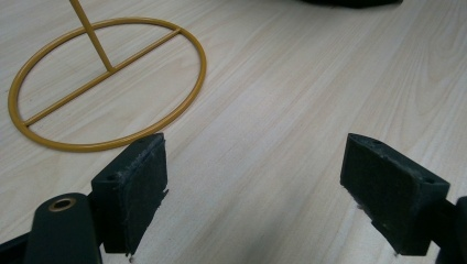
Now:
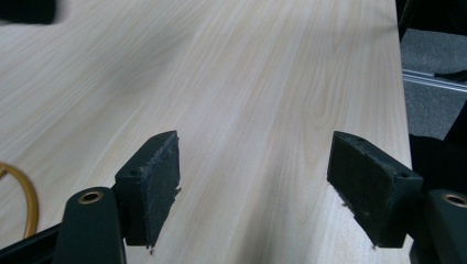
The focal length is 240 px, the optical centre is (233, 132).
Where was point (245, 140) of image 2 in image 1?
[372, 52]
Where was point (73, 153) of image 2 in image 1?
[226, 32]
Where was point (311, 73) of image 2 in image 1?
[442, 15]
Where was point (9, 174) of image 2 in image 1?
[181, 35]
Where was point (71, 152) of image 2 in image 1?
[224, 31]
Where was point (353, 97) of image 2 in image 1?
out of view
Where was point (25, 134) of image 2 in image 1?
[188, 13]
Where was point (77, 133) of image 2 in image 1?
[228, 20]
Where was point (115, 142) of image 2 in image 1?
[259, 31]
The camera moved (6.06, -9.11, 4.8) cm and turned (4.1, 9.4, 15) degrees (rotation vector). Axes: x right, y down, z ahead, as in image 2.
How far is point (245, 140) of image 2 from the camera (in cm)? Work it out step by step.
In image 1: (372, 52)
Lens distortion: small
Without the rotation = (372, 52) rotated by (-4.1, -9.4, -15) degrees = (301, 50)
Shift in y = 50 - 140 = -90 px
Pixels from centre = 50 - 132 = -82 px
Depth = (focal length * move down - pixels from centre * move ahead) / shift = (240 * (-9.11) - (-82) * 4.8) / (-90) = (-2186.4 - (-393.6)) / (-90) = -1792.8 / (-90) = 19.9 cm
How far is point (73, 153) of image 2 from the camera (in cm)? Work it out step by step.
In image 1: (226, 32)
Lens distortion: small
Without the rotation = (226, 32) rotated by (-4.1, -9.4, -15) degrees = (163, 59)
Shift in y = 59 - 153 = -94 px
Pixels from centre = 59 - 132 = -73 px
Depth = (focal length * move down - pixels from centre * move ahead) / shift = (240 * (-9.11) - (-73) * 4.8) / (-94) = (-2186.4 - (-350.4)) / (-94) = -1836 / (-94) = 19.5 cm
